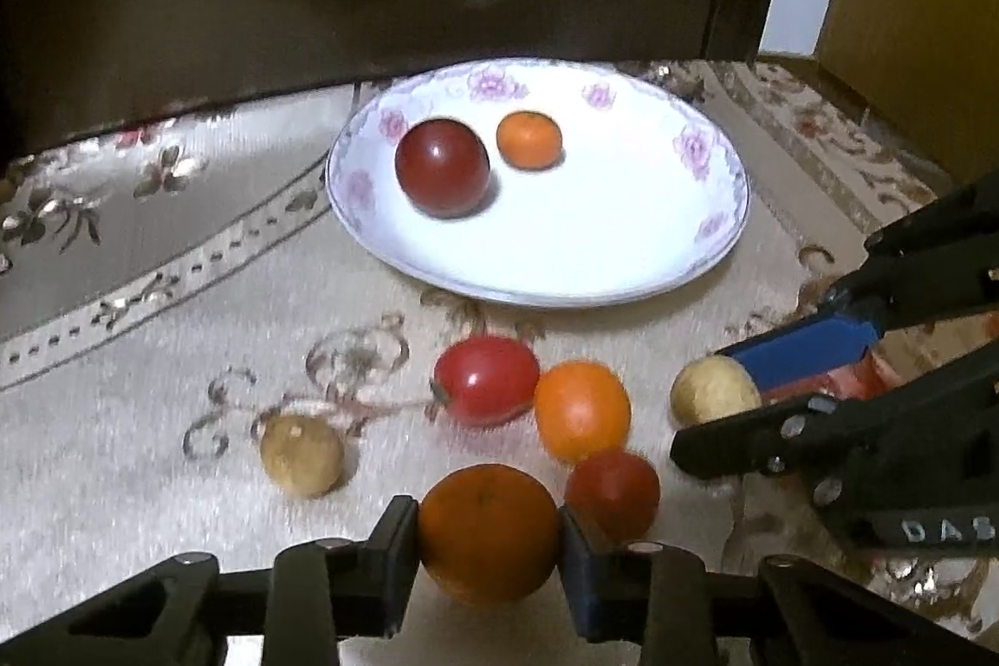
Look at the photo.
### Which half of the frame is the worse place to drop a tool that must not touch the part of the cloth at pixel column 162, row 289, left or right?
Left

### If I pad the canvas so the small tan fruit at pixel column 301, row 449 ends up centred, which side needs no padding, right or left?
Right

